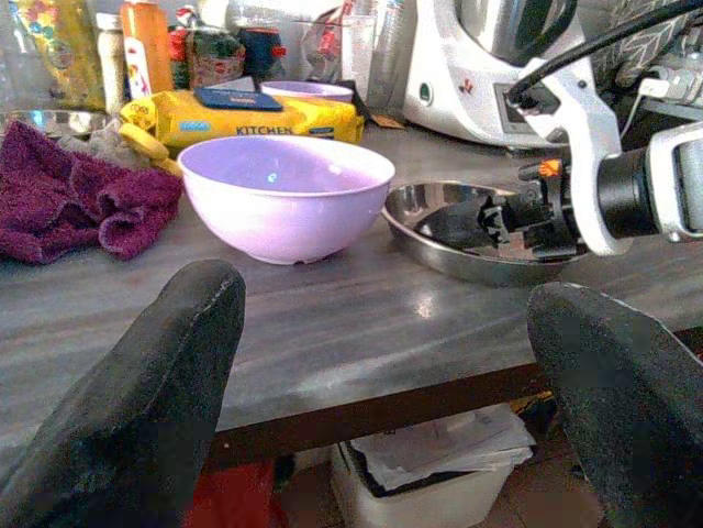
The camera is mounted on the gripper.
[request] What is the distance between the camera and point (386,356)? Answer in a sentence.
[reply] The camera is 22.2 cm from point (386,356).
[request] Depth reading at point (65,215)? Answer in a sentence.
[reply] That's 28.6 cm.
[request] Is it point (300,307) or point (355,464) that's farther from the camera? Answer in a sentence.
[reply] I'd go with point (355,464).
[request] What is the depth separation between point (646,446) and point (646,221), the farther of the two? Answer in a sentence.
[reply] The gap is 16.2 cm.
[request] What is the Euclidean distance between point (646,221) and point (386,356)? Tell me briefly.
[reply] Around 15.0 cm.
